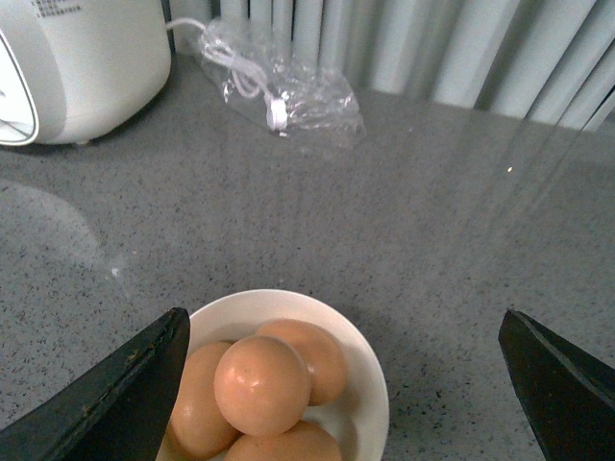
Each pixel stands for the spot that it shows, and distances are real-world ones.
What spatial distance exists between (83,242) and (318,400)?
0.717ft

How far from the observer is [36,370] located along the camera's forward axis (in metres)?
0.23

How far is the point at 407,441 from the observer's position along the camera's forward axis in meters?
0.22

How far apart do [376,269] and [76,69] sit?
0.953ft

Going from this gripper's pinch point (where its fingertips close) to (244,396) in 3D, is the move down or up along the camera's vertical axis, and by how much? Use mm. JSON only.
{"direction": "down", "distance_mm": 43}

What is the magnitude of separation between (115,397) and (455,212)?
1.151ft

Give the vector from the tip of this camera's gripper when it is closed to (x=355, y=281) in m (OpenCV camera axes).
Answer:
(0.028, 0.014, 0.196)

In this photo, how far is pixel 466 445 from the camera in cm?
22.2

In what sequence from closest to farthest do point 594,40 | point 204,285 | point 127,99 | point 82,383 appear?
point 82,383 < point 204,285 < point 127,99 < point 594,40

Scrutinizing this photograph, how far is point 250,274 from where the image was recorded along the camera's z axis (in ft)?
0.95

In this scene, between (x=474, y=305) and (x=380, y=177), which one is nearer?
(x=474, y=305)

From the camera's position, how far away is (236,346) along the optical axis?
164mm

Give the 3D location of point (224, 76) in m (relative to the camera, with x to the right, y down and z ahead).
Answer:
(-0.104, -0.197, 0.471)

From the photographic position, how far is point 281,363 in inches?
6.32

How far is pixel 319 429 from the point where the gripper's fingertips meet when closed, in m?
0.11

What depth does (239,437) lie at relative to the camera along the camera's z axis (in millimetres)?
185

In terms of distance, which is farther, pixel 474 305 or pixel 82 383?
pixel 474 305

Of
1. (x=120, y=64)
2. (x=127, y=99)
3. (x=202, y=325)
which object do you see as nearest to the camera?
(x=202, y=325)

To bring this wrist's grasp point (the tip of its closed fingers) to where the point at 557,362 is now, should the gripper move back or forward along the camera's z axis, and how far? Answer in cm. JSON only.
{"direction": "back", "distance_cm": 2.2}

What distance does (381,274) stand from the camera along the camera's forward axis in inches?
11.99

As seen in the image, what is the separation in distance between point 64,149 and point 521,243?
0.44m

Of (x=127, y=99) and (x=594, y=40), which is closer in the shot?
(x=127, y=99)

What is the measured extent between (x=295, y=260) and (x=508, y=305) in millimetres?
170

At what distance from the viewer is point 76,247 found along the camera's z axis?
0.954 feet

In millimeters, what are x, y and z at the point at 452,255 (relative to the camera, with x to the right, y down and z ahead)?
(123, 18, 328)

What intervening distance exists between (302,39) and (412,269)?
0.35 meters

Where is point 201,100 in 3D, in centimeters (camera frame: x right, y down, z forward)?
(-13.0, -16.4, 46.2)
